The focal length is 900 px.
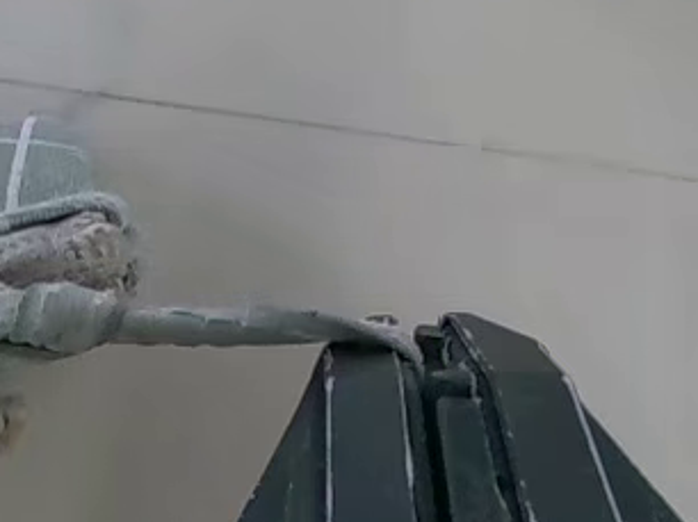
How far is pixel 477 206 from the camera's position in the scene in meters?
0.199

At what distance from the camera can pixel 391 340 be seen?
0.082 meters

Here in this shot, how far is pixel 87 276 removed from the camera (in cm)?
10.0

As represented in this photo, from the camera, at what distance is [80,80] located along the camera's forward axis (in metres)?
0.219

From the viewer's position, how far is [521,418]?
7.2 centimetres

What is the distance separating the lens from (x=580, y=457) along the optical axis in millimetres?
68

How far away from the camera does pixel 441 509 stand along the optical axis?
0.066 metres

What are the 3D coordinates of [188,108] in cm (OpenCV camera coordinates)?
(-3.8, -3.7, 21.5)

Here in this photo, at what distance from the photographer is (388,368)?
7.8 centimetres

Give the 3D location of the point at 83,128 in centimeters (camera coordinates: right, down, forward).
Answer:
(-6.2, -3.1, 21.0)

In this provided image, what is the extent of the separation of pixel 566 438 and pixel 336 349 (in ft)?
0.072

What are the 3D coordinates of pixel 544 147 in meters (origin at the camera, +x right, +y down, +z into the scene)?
(0.045, -0.026, 0.210)

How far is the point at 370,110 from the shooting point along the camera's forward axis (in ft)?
0.706
